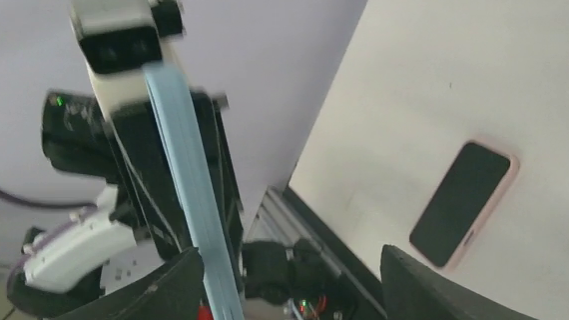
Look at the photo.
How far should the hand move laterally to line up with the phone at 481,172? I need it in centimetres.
20.6cm to the right
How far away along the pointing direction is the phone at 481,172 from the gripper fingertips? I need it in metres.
0.220m
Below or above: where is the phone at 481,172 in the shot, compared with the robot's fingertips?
above
